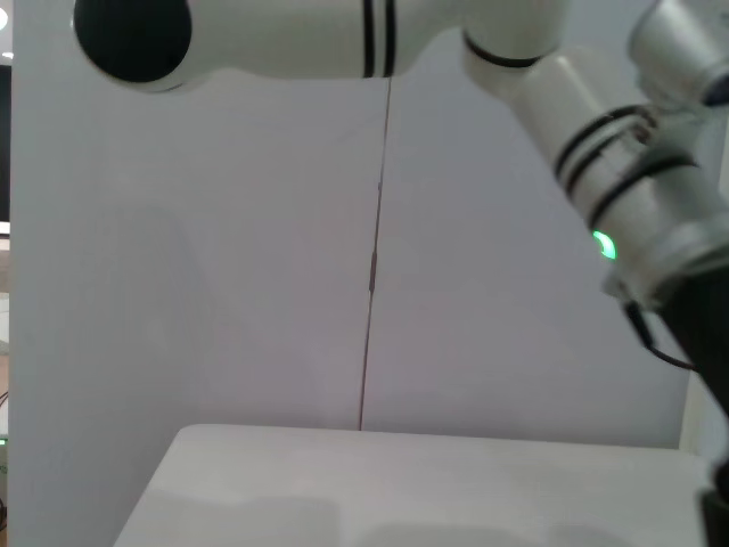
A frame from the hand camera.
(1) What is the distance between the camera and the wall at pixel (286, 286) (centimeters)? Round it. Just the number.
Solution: 69
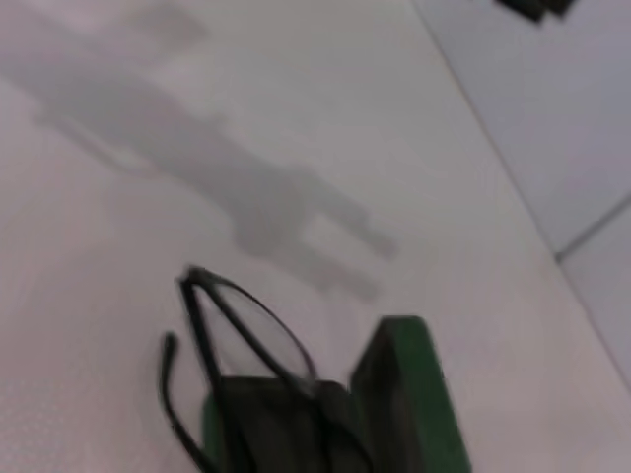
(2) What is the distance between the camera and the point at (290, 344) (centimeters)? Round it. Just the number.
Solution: 29
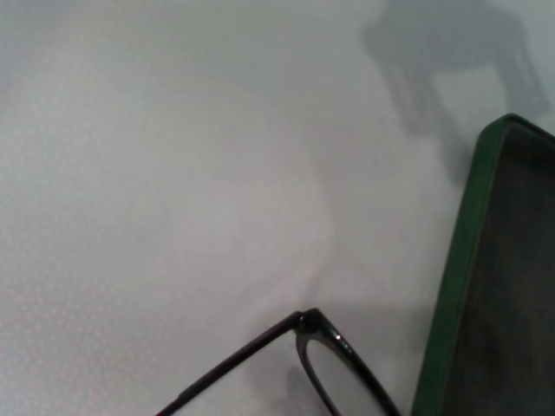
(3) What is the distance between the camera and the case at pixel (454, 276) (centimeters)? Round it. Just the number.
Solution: 22
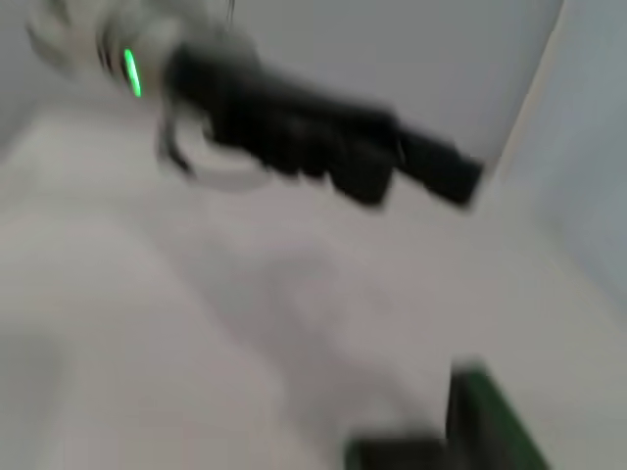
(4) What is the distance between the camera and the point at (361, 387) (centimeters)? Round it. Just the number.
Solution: 37
